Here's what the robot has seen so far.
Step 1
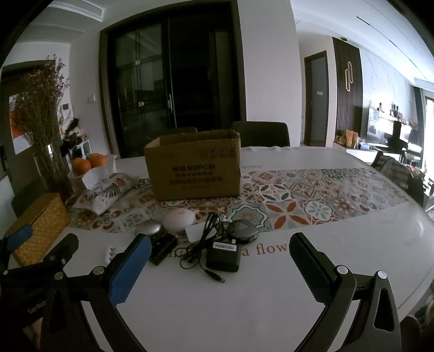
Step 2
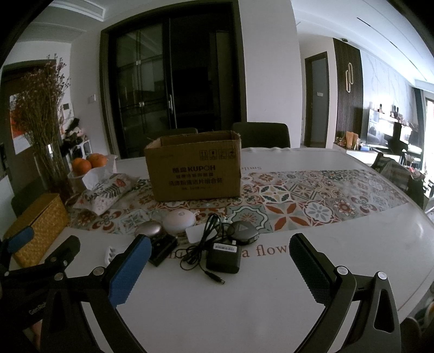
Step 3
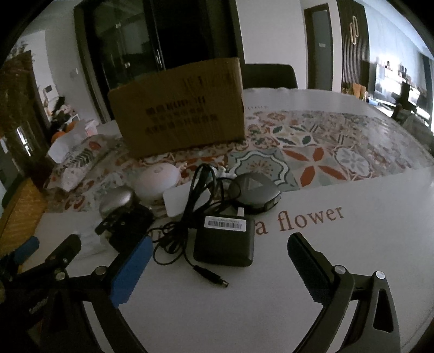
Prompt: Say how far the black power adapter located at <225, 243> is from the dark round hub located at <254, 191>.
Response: about 6.6 centimetres

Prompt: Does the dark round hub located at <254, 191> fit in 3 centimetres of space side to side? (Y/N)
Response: N

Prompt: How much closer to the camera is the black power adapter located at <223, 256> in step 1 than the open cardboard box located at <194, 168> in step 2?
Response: 14.3 centimetres

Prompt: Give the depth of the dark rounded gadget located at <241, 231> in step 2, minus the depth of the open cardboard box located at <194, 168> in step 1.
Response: -9.4 centimetres

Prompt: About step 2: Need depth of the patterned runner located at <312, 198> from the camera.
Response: about 40.4 centimetres

